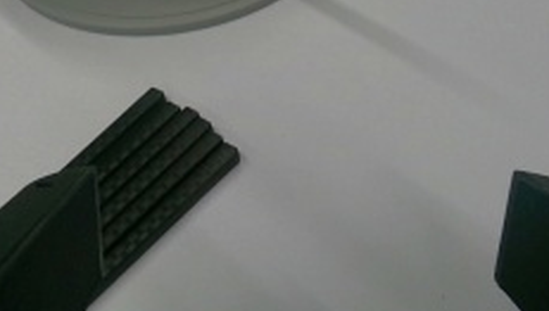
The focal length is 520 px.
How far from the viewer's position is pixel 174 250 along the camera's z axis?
15.1 centimetres

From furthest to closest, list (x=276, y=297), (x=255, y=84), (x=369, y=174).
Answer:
(x=255, y=84) > (x=369, y=174) > (x=276, y=297)

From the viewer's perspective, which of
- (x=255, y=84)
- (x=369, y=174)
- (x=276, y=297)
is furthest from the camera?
(x=255, y=84)

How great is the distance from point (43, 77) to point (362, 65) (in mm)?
117

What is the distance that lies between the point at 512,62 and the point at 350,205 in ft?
0.272

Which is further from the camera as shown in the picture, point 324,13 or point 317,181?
point 324,13

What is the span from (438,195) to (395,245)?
2.2 centimetres

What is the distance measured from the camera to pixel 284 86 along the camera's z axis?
0.183m

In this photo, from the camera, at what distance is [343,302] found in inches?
5.62

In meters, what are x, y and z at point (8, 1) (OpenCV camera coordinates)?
(-0.112, -0.065, 0.210)

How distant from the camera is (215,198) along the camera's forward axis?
16.0cm

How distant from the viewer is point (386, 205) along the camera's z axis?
15.8cm

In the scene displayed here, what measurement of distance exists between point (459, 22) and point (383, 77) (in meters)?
0.041

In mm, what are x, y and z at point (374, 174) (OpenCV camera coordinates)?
(31, 6, 164)

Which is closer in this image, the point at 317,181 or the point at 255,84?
the point at 317,181

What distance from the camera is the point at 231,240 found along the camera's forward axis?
0.502 ft

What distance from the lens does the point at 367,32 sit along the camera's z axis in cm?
19.6

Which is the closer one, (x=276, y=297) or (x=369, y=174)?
(x=276, y=297)

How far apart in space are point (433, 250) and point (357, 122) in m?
0.049

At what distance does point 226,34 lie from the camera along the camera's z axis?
0.647ft

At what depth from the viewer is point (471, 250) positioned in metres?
0.150

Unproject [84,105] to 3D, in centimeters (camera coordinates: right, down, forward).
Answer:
(-6.8, -1.8, 18.1)

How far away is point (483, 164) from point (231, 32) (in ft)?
0.333
